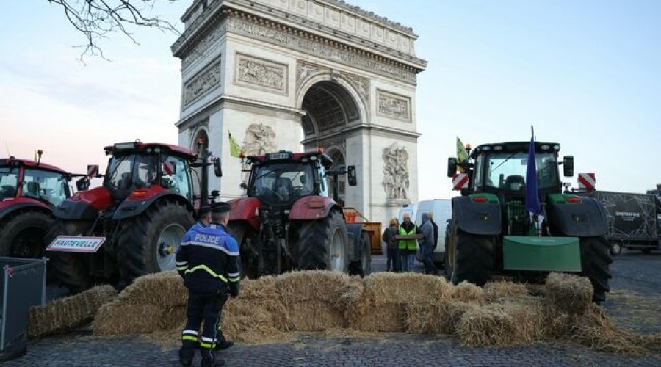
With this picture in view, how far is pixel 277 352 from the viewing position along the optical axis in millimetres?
3736

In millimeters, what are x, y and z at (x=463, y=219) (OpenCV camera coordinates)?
(1757, 472, 5672)

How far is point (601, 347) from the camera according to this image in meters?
3.60

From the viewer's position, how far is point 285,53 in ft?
72.2

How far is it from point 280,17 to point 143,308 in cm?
1957

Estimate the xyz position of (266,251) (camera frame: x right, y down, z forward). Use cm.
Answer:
(-92, 98, 618)

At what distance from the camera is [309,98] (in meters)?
27.0

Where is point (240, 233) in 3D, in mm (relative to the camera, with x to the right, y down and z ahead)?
(-1283, 707, 6102)

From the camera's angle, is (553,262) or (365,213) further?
(365,213)

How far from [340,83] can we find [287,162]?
59.1ft

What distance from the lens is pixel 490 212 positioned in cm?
573

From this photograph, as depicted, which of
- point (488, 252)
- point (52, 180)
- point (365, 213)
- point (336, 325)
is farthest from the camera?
point (365, 213)

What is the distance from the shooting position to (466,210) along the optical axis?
581 cm

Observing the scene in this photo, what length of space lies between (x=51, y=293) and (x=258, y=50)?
54.4 ft

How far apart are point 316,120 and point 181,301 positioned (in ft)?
81.1

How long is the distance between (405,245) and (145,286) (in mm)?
5771

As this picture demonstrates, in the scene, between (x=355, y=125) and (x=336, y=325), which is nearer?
(x=336, y=325)

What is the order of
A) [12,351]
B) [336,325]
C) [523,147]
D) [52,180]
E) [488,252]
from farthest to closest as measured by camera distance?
[52,180], [523,147], [488,252], [336,325], [12,351]

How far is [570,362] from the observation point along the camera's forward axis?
334 cm

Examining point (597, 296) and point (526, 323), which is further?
point (597, 296)

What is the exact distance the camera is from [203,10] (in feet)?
75.1

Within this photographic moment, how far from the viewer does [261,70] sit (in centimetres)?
2109

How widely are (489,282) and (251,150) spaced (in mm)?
16074
